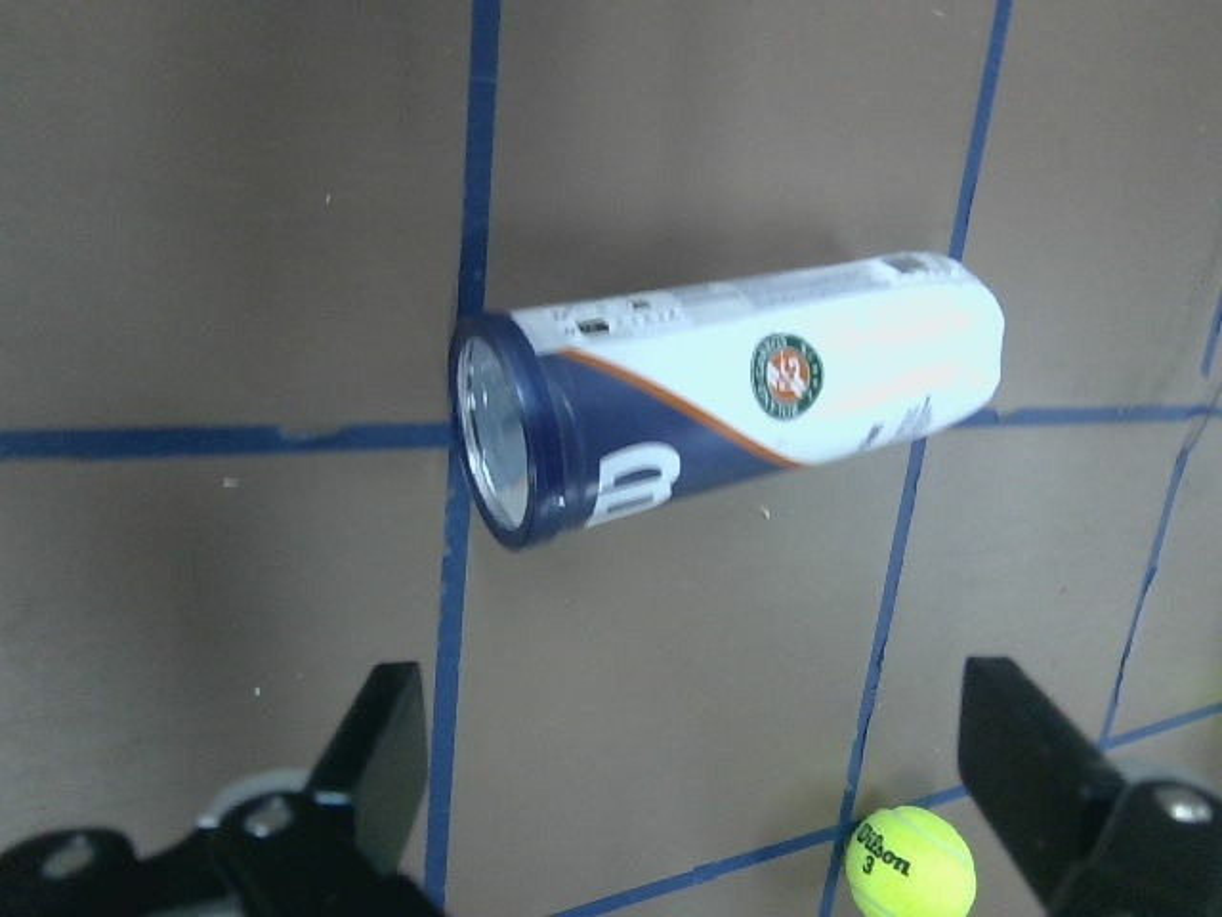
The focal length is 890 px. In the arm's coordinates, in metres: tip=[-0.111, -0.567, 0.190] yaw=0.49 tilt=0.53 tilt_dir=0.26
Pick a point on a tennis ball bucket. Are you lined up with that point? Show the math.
Tennis ball bucket: at (604, 409)
Going straight down, the gripper lands at: (405, 420)
Gap right in the picture ≈ 0.042 m
Gap up in the picture ≈ 0.015 m
Picture right, in the arm's axes = (cos(yaw), sin(yaw)) = (cos(0.49), sin(0.49)) = (0.882, 0.471)
Picture up, in the arm's axes = (-sin(yaw), cos(yaw)) = (-0.471, 0.882)
Move = gap right × picture right + gap up × picture up = 0.042 × (0.882, 0.471) + 0.015 × (-0.471, 0.882) = (0.030, 0.033) m
Target = tip + move = (-0.111, -0.567) + (0.030, 0.033) = (-0.081, -0.534) m
Distance to move = √(0.030² + 0.033²) = 0.045 m
Lined up (within 0.02 m)? 0.045 ≥ 0.02, so no
